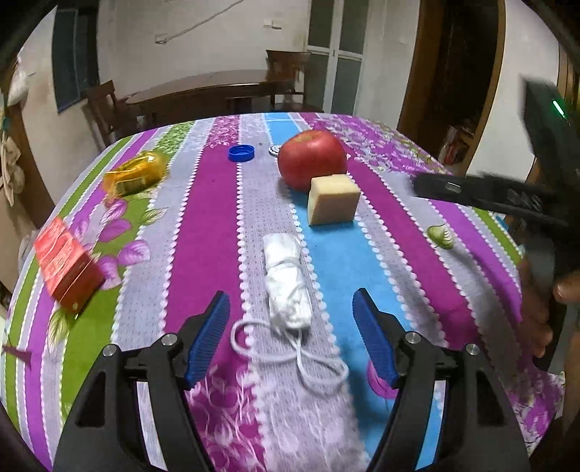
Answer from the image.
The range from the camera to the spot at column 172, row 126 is 45.4 cm.
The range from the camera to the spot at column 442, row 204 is 27.3 cm.
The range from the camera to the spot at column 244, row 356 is 13.1 cm.
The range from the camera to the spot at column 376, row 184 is 28.7 cm.
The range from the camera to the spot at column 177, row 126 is 45.0 cm.
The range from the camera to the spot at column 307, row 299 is 14.4 cm.
